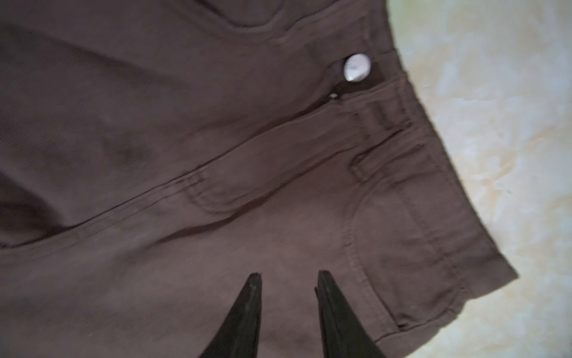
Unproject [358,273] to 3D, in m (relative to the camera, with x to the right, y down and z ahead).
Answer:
(0.057, 0.071, 0.158)

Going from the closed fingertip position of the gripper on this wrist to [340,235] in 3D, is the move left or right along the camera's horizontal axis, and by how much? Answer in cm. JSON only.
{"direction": "right", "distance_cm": 4.2}

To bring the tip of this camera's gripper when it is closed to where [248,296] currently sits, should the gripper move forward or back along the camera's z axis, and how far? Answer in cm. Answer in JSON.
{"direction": "back", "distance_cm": 1.8}

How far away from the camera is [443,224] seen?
0.15 metres

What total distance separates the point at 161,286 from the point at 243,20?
0.633 ft

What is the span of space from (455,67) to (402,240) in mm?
132

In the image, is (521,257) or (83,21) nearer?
(83,21)

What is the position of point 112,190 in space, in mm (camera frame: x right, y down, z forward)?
(-127, 9, 146)

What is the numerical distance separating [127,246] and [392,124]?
0.712ft

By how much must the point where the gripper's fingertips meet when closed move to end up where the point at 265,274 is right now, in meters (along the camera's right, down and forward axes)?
(-0.017, 0.020, 0.062)

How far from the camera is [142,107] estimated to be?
5.71 inches

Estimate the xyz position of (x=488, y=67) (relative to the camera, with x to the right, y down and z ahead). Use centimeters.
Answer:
(15.8, -7.9, 15.6)

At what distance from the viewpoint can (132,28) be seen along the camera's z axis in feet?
0.46

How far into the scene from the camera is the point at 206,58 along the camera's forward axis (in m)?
0.15

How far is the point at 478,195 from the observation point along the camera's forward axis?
0.518ft

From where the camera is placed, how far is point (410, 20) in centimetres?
15.4

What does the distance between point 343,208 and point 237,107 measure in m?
0.11

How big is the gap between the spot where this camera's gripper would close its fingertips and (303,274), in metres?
0.07

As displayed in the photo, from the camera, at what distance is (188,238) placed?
0.499 feet

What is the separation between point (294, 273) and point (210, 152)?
0.11 meters

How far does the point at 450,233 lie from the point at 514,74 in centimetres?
12.5

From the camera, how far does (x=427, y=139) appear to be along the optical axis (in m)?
0.15

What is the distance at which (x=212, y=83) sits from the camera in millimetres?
147
